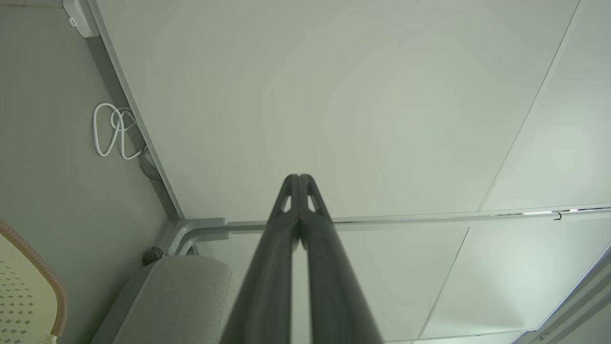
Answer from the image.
> distance camera point (77, 310)
20.4 in.
> distance camera point (533, 315)
54.0 in.
> distance camera point (255, 88)
25.3 in.
> distance camera point (494, 259)
40.9 in.
